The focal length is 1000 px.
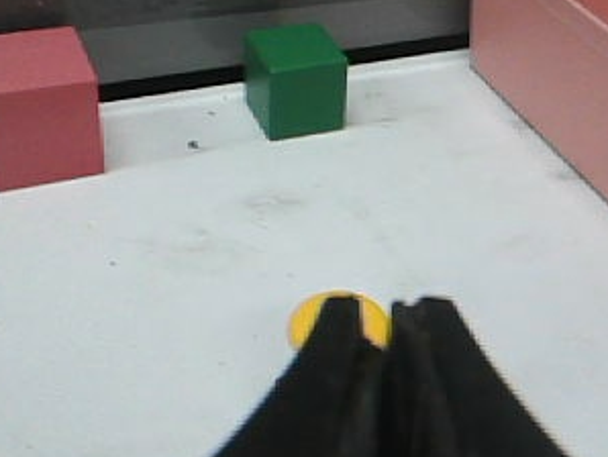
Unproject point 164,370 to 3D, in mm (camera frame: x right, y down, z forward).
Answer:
(-61, 61, 455)

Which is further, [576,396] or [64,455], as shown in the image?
[576,396]

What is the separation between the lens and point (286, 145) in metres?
0.59

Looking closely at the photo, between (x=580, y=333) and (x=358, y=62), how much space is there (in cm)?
27.0

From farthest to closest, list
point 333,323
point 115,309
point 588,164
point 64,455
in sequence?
point 588,164 → point 115,309 → point 64,455 → point 333,323

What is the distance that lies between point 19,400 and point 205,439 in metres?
0.08

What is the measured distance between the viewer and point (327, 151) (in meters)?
0.59

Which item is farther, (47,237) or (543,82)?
(543,82)

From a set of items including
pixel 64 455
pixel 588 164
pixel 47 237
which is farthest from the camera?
pixel 588 164

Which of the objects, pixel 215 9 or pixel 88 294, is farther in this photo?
pixel 215 9

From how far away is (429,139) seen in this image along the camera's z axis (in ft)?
1.97

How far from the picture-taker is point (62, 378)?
450 millimetres

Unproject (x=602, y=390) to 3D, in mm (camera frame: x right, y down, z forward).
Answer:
(135, 74, 452)

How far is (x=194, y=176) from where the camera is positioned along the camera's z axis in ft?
1.86

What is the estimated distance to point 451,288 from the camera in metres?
0.50

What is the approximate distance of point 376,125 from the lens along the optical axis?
2.005ft

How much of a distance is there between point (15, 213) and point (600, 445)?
312 millimetres

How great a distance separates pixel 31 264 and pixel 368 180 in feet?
0.60

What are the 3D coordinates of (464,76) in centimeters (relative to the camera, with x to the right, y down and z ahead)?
(10.7, -10.2, 66.1)

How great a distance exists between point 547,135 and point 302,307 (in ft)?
0.81

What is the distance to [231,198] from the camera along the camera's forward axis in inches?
21.69

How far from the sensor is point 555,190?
0.56 meters

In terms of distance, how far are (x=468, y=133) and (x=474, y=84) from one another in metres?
0.06
